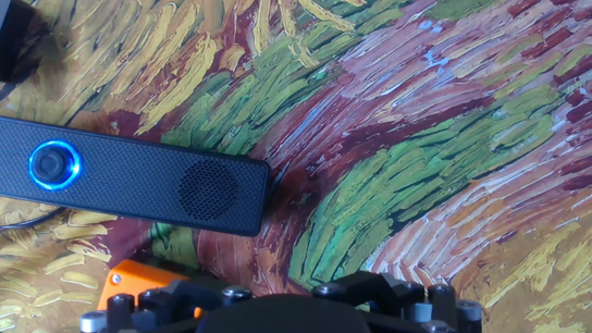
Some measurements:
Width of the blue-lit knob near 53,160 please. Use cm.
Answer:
3.6 cm.
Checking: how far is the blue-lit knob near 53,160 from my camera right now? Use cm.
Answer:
35.9 cm.
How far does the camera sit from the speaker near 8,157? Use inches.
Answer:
14.3 in.
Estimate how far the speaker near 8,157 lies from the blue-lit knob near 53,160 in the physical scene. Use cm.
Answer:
3.7 cm.
